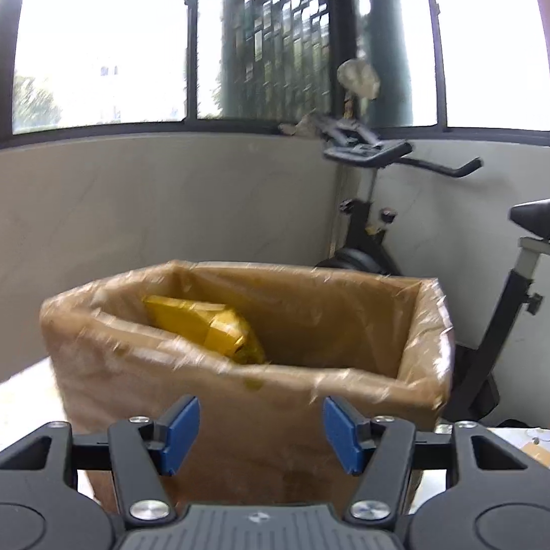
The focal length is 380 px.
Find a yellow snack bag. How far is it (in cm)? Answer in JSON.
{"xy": [212, 329], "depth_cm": 34.0}
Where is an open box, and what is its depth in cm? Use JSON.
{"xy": [247, 404], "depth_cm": 18.6}
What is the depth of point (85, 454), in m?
0.08
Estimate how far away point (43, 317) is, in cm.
26.8
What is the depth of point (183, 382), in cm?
20.2
